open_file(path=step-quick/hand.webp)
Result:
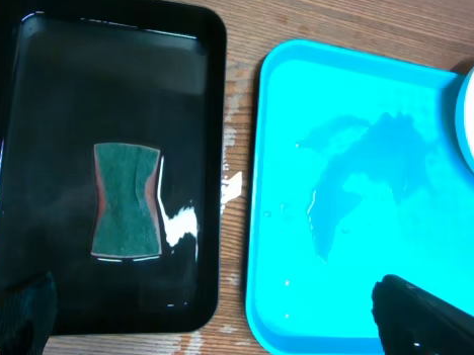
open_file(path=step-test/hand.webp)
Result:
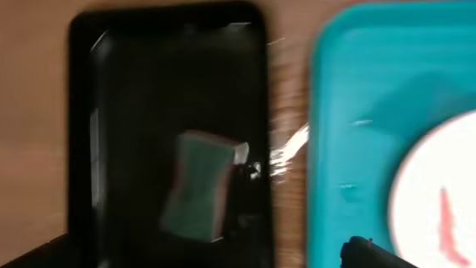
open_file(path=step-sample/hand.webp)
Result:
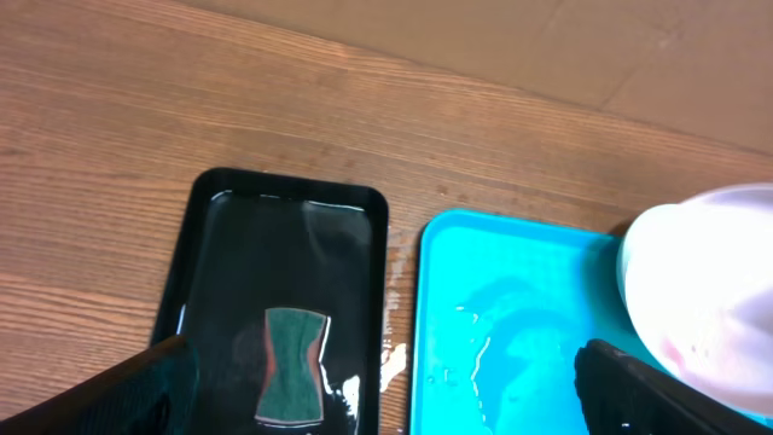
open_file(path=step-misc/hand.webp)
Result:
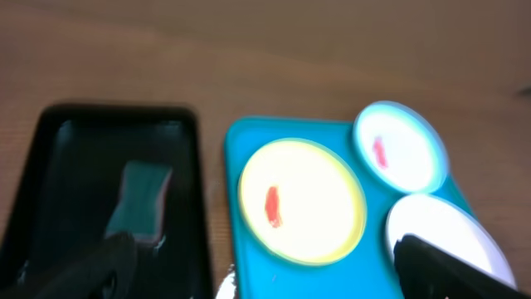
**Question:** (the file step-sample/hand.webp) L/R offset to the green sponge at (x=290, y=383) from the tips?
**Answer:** Left 8.1 cm.

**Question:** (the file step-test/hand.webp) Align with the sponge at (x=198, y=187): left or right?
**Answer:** Left.

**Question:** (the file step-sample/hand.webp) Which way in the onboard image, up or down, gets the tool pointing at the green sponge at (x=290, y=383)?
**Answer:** Down.

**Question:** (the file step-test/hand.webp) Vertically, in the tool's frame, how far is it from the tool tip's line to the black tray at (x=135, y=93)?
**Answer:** Up 0.4 cm.

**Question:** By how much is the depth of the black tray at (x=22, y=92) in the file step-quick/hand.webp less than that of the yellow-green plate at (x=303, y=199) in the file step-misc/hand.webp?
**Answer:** 10.9 cm.

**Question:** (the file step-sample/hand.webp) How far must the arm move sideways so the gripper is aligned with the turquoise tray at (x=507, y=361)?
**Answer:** Right 12.1 cm.

